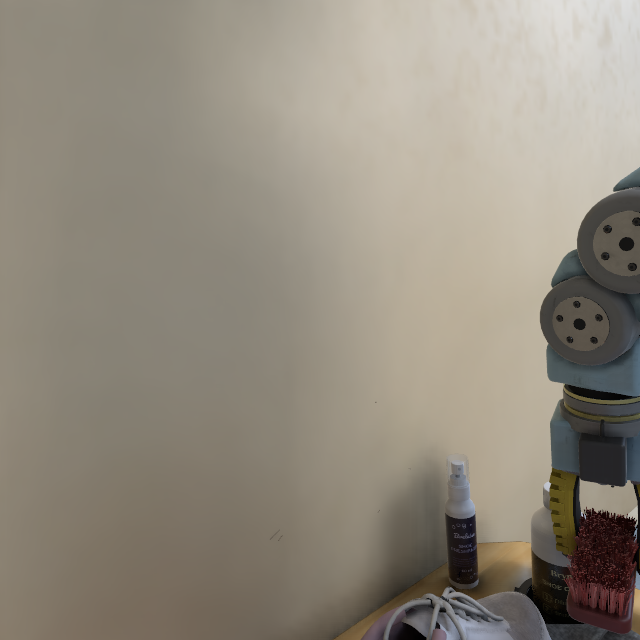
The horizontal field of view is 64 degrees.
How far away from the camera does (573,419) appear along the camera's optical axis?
0.416 metres

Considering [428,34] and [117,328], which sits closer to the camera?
[117,328]

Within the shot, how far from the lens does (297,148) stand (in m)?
0.466

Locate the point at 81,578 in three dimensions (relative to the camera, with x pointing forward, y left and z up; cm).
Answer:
(37.5, 17.5, -18.9)

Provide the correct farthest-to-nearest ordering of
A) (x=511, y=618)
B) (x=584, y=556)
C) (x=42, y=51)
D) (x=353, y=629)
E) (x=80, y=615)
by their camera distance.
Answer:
(x=353, y=629) > (x=511, y=618) > (x=584, y=556) > (x=80, y=615) > (x=42, y=51)

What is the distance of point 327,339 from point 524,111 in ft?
1.429

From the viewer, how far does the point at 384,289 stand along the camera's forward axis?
54.3 cm

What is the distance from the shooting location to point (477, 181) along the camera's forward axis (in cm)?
62.8

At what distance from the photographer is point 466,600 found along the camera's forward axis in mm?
407

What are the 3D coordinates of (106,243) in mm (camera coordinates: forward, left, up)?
(371, 155, 56)

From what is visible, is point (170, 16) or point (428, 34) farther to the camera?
point (428, 34)

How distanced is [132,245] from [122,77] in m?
0.121

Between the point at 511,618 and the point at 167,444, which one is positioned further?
the point at 511,618

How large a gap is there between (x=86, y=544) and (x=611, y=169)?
2.949ft

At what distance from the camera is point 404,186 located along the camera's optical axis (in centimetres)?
55.2

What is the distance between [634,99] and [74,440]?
99.2cm

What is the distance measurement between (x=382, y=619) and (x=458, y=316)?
0.349 metres

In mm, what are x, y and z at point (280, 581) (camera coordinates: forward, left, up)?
(484, 37, -247)

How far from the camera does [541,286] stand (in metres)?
0.731

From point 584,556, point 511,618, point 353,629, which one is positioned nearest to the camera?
point 584,556

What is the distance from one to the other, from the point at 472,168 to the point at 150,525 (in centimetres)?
51.8

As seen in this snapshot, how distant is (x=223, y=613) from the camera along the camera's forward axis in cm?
44.8

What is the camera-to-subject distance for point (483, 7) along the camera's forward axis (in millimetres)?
615
